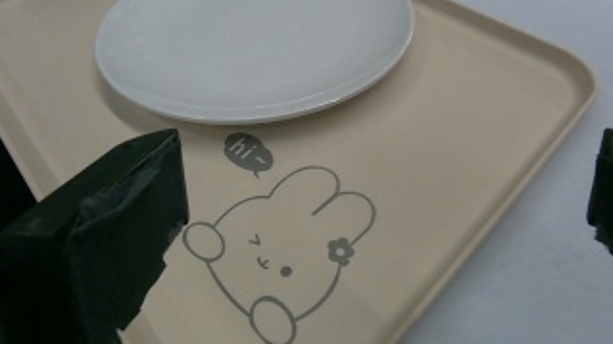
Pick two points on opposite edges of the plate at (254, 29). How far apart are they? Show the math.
Real span ~ 19.8 cm
Edge pixels: (96, 46), (414, 23)
Apparent span = sqrt((414 - 96)**2 + (46 - 23)**2) = 319 px
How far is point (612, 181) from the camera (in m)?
0.082
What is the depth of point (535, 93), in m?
0.248
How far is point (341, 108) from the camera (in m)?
0.237
